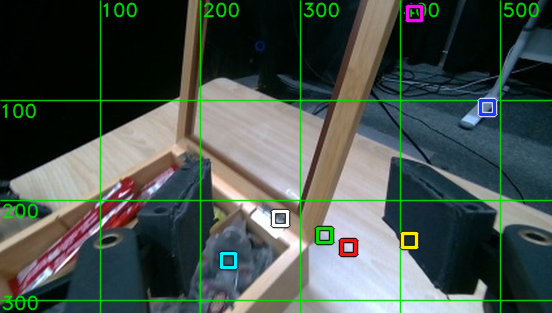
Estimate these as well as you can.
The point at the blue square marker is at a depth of 150.7 centimeters.
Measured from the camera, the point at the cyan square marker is 25.3 centimeters away.
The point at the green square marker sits 33.9 centimeters from the camera.
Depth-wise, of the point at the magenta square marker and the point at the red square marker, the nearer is the point at the red square marker.
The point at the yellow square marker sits 8.6 centimeters from the camera.
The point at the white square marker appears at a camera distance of 26.8 centimeters.
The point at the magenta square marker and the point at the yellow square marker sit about 214.6 centimeters from each other.
